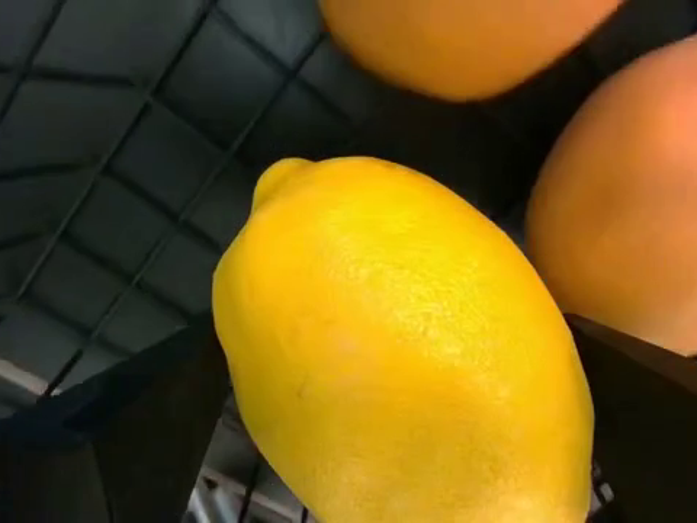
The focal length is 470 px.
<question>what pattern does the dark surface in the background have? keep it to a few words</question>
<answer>a grid of crossing lines</answer>
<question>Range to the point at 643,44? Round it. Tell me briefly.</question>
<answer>The depth of the point at 643,44 is 0.12 m.</answer>
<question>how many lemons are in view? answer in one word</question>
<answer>one</answer>
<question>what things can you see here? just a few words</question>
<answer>a lemon, two orange roundish objects, dark gripper jaws, black wires</answer>
